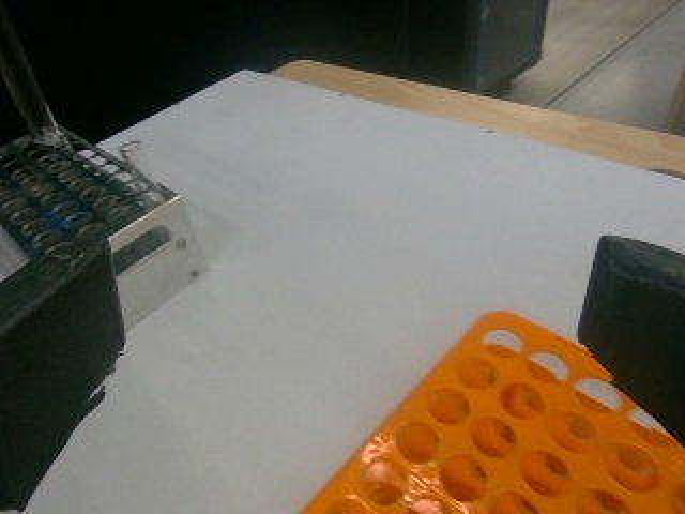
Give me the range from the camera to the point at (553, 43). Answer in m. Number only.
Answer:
2.302
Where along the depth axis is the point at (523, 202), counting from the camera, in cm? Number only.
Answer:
38.5
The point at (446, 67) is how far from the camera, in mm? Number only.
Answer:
1576
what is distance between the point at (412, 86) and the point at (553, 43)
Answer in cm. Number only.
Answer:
208.9
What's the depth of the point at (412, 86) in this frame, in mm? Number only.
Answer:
615
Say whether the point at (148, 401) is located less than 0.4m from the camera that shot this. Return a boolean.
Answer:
true
